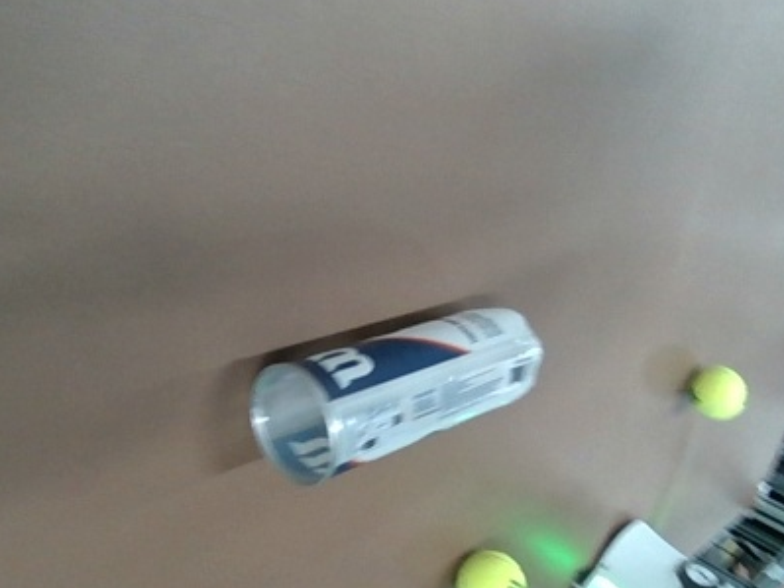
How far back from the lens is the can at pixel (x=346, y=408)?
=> 430 mm
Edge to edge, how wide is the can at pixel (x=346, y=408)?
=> 71 mm
